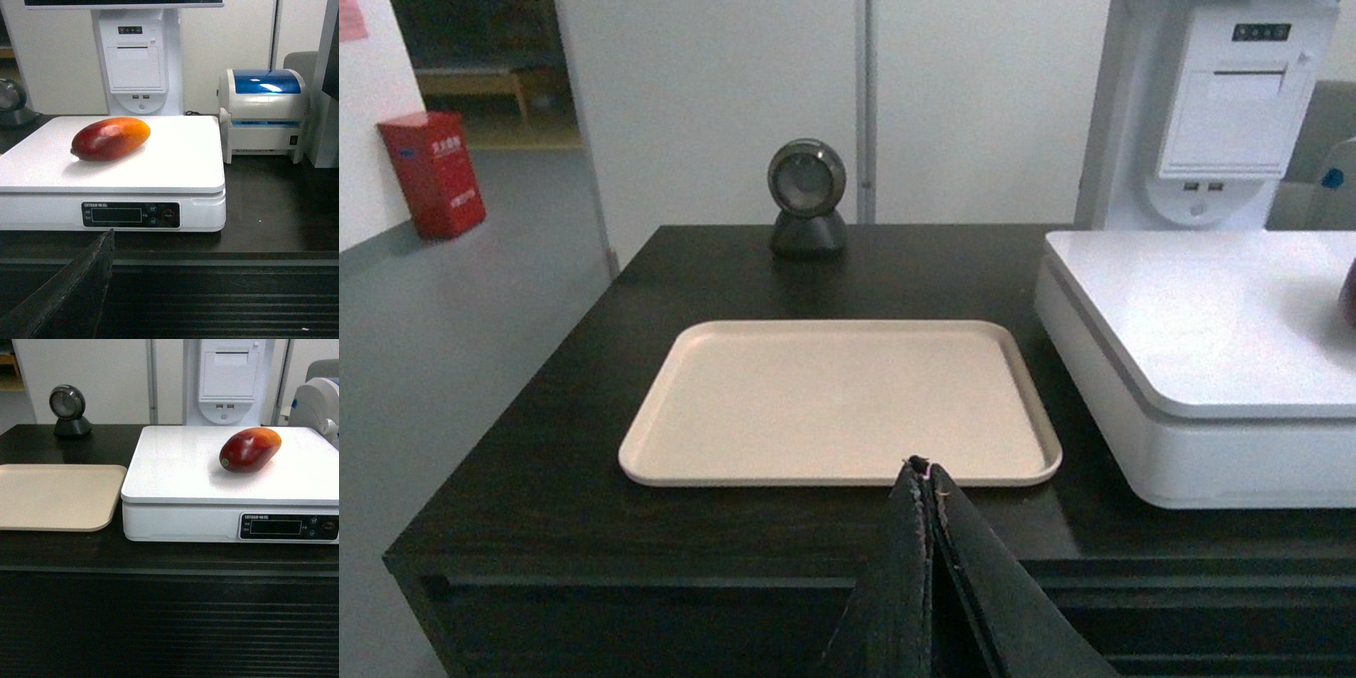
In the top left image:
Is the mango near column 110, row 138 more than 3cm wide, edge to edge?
yes

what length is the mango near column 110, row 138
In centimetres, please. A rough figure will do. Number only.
12

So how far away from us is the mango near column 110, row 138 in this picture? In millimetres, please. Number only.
400

